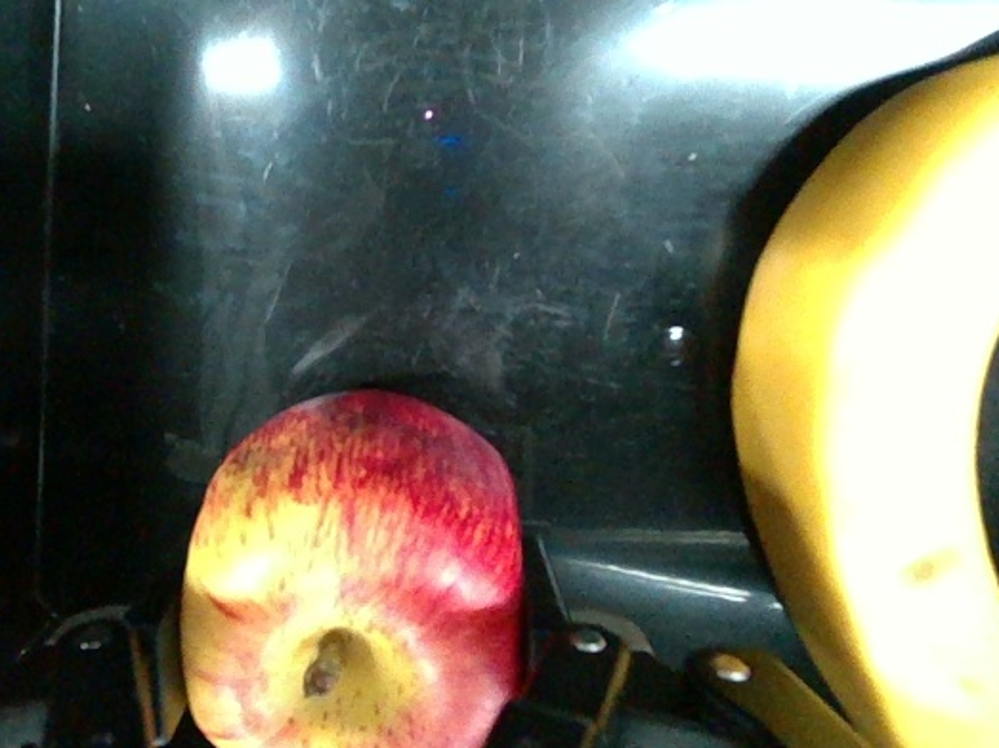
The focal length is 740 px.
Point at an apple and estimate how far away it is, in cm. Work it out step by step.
Location: (352, 611)
Opposite edges: (186, 577), (520, 577)
Size in the image = 520 - 186 = 334 px
True size: about 5.8 cm
Depth = focal length * true size / size in the image = 740 * 5.8 / 334 = 12.9 cm
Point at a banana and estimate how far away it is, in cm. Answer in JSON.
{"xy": [879, 304], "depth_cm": 12.4}
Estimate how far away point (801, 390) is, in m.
0.133
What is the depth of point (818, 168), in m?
0.148
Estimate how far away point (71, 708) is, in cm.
9.1
